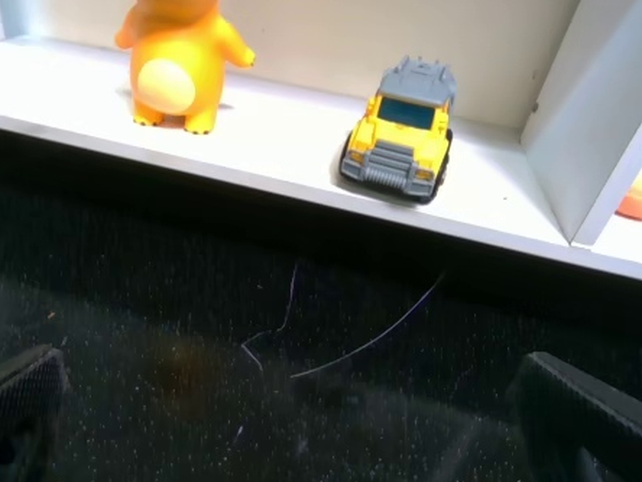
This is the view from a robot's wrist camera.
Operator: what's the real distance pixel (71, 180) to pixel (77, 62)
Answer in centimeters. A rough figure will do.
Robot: 11 cm
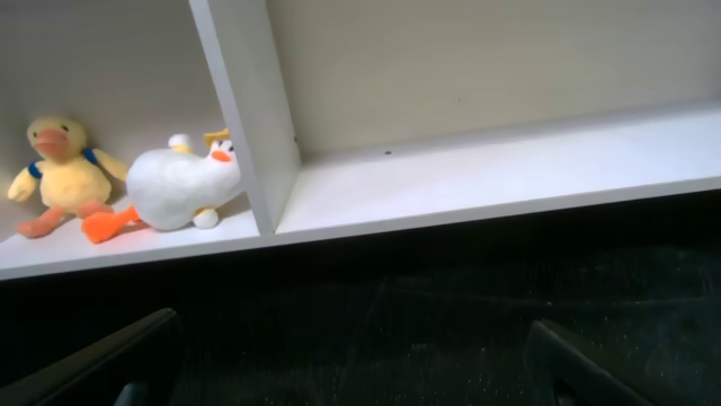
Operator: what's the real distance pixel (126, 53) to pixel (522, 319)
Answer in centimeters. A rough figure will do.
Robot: 48 cm
